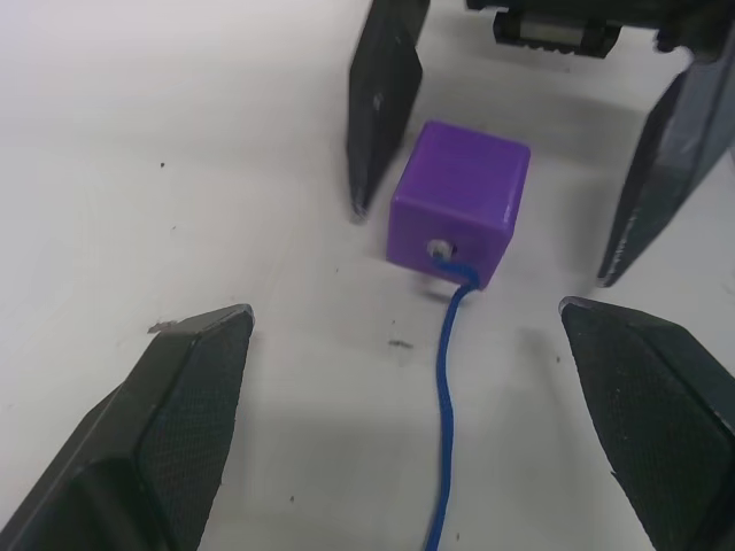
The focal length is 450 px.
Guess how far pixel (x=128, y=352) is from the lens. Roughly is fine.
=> 11 cm
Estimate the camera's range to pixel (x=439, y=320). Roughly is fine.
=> 12 cm
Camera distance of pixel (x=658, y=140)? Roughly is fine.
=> 10 cm
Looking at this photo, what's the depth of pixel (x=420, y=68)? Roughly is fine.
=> 14 cm
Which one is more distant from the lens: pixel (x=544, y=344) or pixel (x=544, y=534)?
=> pixel (x=544, y=344)
